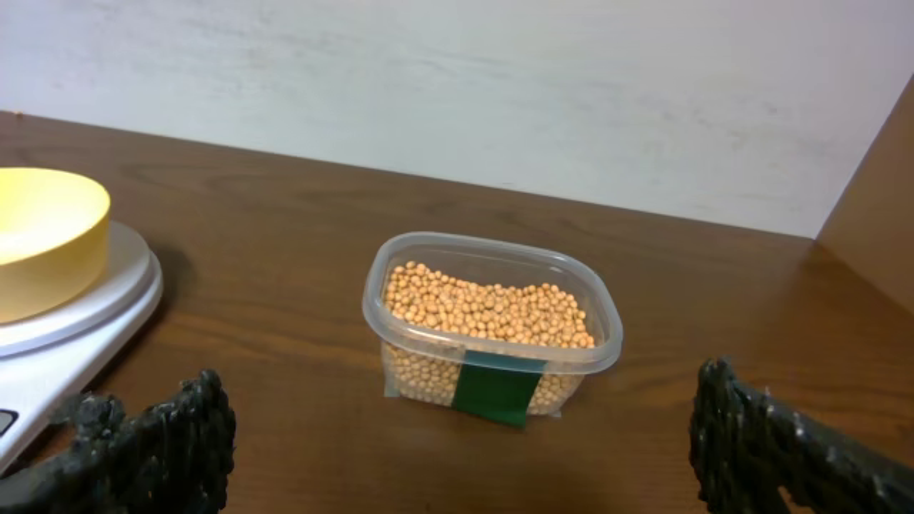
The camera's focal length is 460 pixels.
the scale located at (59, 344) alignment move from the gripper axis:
Left: 23 cm, then down: 9 cm
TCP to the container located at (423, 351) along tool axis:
14 cm
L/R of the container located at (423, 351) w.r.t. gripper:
Left
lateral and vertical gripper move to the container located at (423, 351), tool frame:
Left: 2 cm, then down: 8 cm
